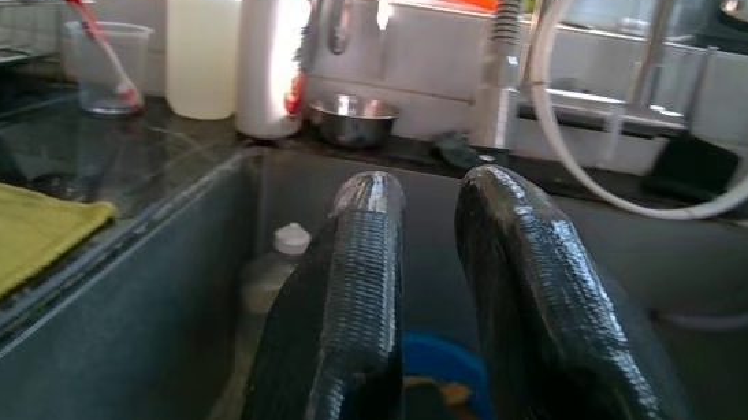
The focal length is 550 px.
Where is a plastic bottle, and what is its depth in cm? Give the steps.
Pixel: (274, 17)
Opposite edges: (241, 23), (303, 27)
Apparent span = sqrt((303 - 241)**2 + (27 - 23)**2) = 62 px
Real span ~ 5.3 cm
Distance from the camera = focal length * real span / apparent span = 550 * 5.3 / 62 = 47.0 cm
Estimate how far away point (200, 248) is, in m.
0.380
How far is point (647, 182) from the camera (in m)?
0.506
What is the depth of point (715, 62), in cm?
49.8
